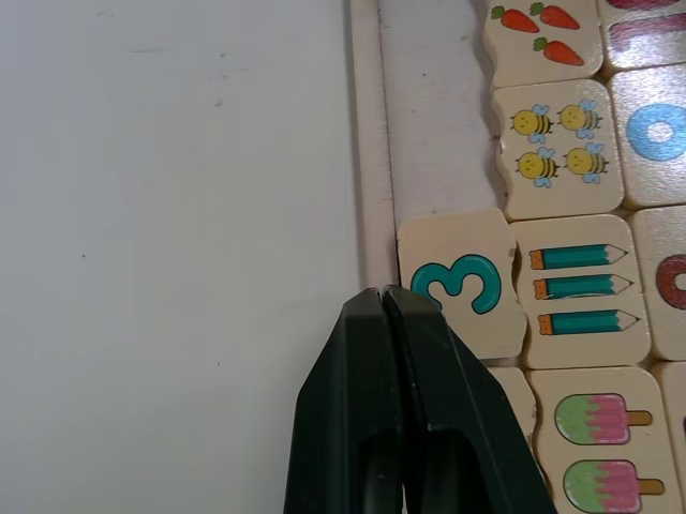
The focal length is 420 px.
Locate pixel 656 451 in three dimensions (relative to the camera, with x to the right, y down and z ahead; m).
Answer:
(0.068, 0.043, 0.091)

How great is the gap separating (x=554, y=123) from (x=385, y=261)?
0.183 feet

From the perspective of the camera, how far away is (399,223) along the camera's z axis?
11.1cm

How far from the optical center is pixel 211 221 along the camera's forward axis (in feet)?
0.400

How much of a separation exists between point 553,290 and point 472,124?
1.88 inches

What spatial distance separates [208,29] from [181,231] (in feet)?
0.220

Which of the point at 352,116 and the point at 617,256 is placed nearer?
the point at 617,256

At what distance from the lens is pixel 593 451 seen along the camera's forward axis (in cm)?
9.3

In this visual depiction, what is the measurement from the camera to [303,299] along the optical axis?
0.370 ft

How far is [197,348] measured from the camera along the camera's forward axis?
4.55 inches

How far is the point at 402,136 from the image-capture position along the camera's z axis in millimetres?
115

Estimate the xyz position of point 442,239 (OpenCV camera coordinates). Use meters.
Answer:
(0.025, -0.004, 0.106)

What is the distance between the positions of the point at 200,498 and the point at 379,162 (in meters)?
0.101

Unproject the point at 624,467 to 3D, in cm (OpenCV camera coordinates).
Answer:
(6.1, 4.7, 9.1)

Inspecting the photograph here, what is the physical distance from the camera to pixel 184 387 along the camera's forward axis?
114 millimetres

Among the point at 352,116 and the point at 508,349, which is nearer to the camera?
the point at 508,349

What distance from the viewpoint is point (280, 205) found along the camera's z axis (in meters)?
0.119

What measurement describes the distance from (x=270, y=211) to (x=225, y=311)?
0.100 feet

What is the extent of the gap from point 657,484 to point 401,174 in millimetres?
92

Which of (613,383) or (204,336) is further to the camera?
(204,336)

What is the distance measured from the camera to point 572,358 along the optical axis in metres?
0.097
